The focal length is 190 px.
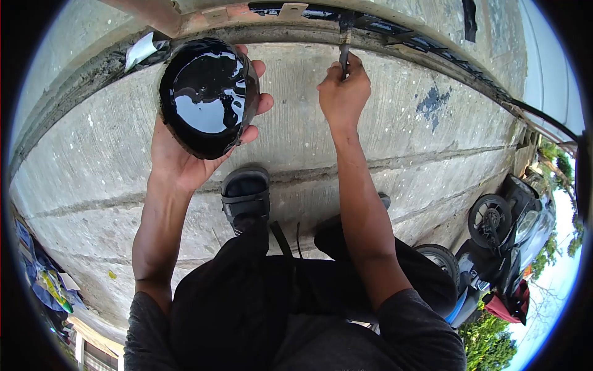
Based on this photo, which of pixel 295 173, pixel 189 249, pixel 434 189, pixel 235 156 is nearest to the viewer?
pixel 235 156

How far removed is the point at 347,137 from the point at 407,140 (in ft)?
1.19

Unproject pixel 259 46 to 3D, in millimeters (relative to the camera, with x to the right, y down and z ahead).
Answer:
(-71, -238, 275)

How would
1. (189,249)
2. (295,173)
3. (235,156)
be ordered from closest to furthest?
(235,156)
(295,173)
(189,249)

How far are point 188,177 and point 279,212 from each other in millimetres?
379

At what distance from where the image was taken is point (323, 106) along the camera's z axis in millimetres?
255

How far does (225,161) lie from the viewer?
398 mm

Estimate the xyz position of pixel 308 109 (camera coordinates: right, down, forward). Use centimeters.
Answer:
(1.9, -14.3, 37.4)

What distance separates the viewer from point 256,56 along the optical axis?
286mm

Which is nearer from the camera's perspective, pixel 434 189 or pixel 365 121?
pixel 365 121

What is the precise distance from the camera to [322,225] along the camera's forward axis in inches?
23.39

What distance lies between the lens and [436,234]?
1.05 metres

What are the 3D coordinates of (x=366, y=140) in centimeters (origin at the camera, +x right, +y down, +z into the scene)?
(16.9, -9.9, 45.9)

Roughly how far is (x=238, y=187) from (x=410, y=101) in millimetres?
486

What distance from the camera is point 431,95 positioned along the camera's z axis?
16.41 inches

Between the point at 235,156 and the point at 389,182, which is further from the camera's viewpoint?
the point at 389,182

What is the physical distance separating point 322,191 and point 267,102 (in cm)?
40.6

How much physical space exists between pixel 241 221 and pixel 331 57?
0.39 m

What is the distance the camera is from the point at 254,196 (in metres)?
0.41

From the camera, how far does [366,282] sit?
0.27 m

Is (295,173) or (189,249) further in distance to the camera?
(189,249)

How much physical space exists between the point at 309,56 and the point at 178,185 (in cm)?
31.4

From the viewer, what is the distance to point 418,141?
1.692 feet
